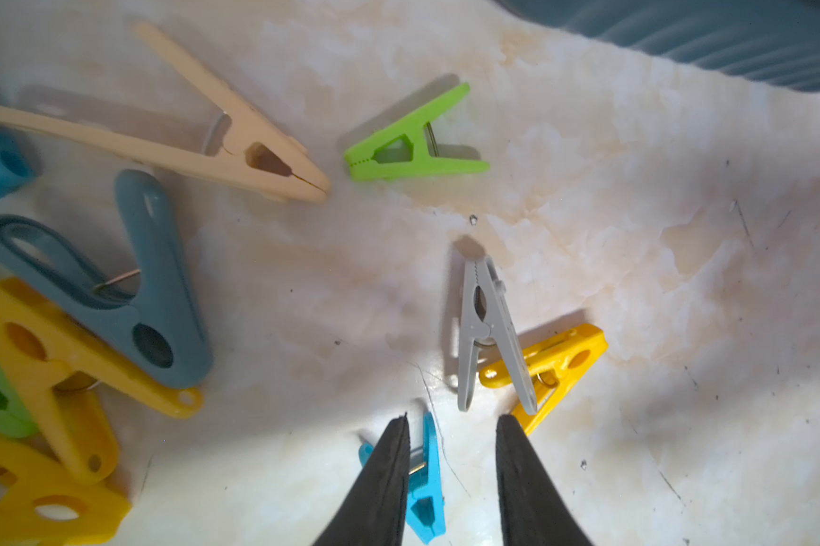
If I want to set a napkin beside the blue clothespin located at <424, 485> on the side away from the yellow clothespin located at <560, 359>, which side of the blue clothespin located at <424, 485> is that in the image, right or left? left
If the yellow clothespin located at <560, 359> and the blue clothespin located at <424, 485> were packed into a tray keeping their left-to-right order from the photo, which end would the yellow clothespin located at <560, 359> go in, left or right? right
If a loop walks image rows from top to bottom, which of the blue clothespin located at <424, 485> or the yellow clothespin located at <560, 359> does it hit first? the yellow clothespin
